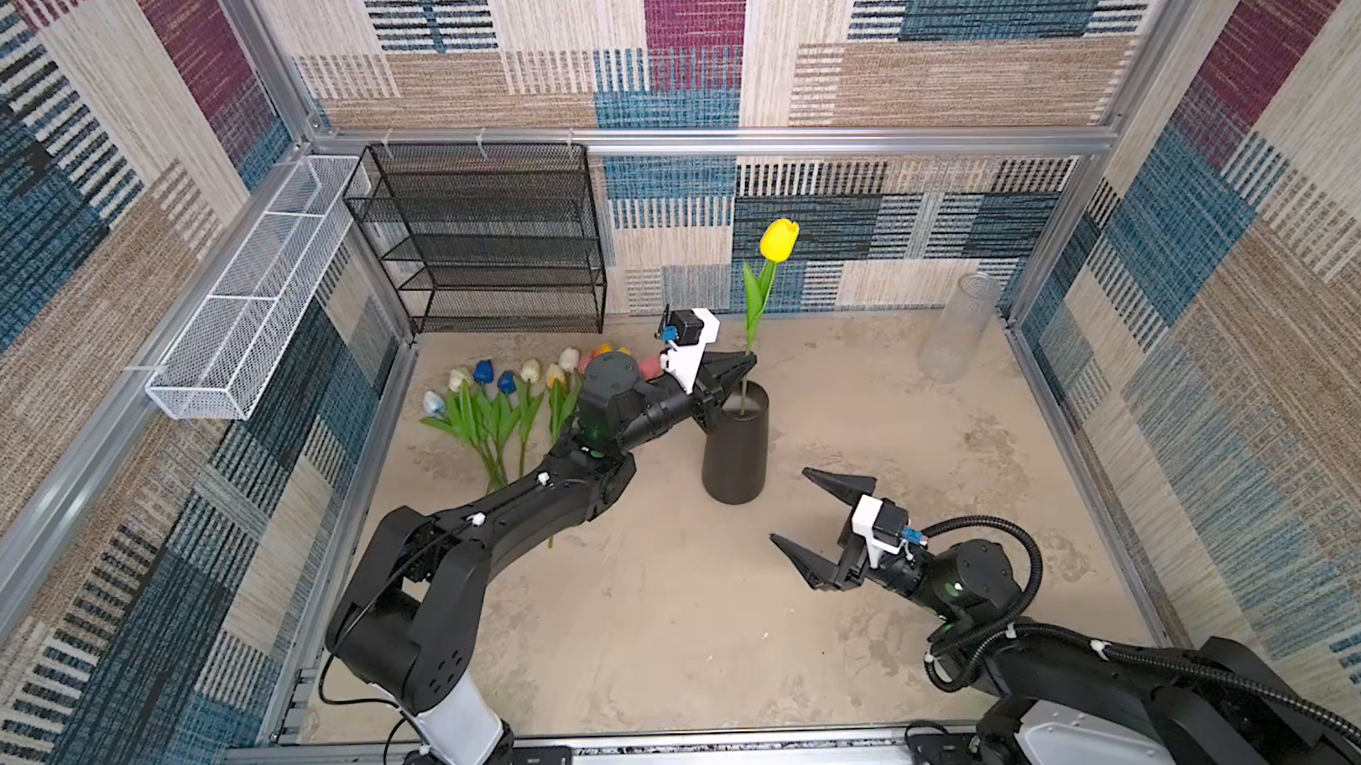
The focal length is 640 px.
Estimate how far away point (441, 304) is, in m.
1.145
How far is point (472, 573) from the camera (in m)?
0.462
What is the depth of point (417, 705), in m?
0.457
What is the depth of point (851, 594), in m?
0.888
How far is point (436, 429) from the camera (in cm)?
105.8
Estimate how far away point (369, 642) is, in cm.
46.4
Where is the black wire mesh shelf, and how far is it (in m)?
(472, 247), 1.139 m
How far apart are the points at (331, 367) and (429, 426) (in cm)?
17.5
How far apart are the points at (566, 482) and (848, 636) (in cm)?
48.0
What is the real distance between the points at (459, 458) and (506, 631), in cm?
30.0
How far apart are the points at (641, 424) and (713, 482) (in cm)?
31.9
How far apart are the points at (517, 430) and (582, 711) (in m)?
0.456
